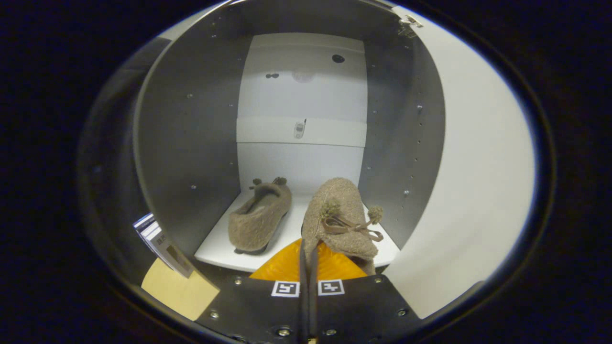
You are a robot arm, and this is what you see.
how far between the spot at pixel <247, 78> and the spot at pixel <408, 167>
A) 44 cm B) 96 cm
Answer: A
how far between the spot at pixel <437, 151> and the spot at pixel <383, 258>
A) 78 cm B) 10 cm C) 19 cm D) 39 cm
Answer: C
how far between the spot at pixel <196, 110> and the spot at pixel <301, 185>
A) 33 cm B) 60 cm
Answer: A
Checking: how far is the spot at pixel <301, 185> from my camera right now?
A) 75 cm B) 43 cm
Answer: B
What is the distance between the camera and the spot at pixel <437, 151>?
A) 15 cm B) 8 cm
Answer: A
Where along the depth axis is the spot at pixel <383, 258>, counting from the camera?
A) 12 cm B) 19 cm
Answer: B
